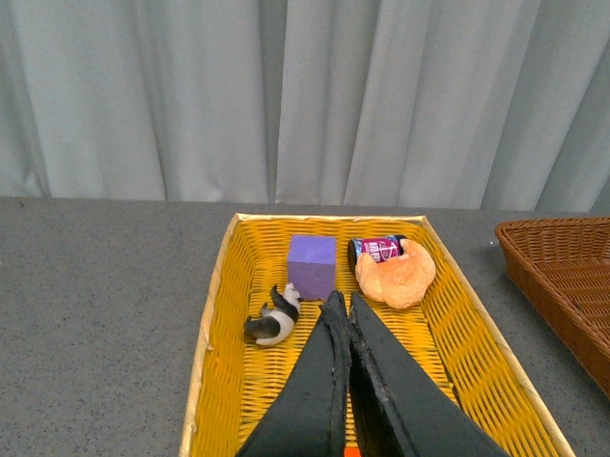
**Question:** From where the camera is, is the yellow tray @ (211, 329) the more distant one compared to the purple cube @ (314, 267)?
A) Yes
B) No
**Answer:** B

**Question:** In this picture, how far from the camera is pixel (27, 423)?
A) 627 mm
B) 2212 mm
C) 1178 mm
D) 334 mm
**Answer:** D

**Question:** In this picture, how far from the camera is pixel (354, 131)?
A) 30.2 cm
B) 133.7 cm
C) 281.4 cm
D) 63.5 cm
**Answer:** D

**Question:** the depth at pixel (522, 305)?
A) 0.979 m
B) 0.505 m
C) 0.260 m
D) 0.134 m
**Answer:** B

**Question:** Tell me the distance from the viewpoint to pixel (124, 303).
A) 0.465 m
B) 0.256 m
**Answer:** A

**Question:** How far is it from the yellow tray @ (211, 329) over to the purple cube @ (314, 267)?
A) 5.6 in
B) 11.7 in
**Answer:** A

